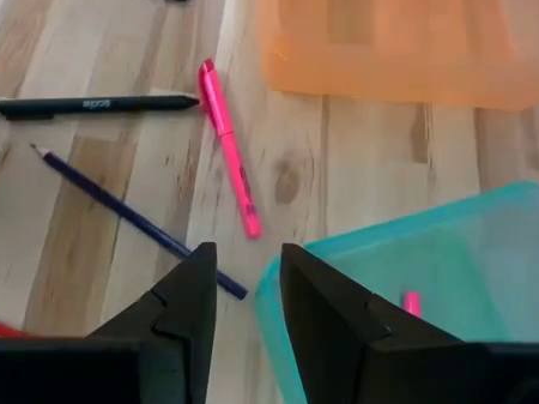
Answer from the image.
### If this picture were projected onto a screen, which side would the black pen located at (x=18, y=108) be on for the audience in front: left or right?
Left

### Turn the picture a quarter turn counterclockwise: would the black pen located at (x=18, y=108) be above or below the pink pen located at (x=212, y=95)?
Below

### Starting from the middle of the photo, should the arm slide left or right to avoid the translucent teal plastic tray located at (x=486, y=252)?
Left

### To drag the translucent teal plastic tray located at (x=486, y=252) toward the middle of the image, which side of it do you hold, right or left?
Left

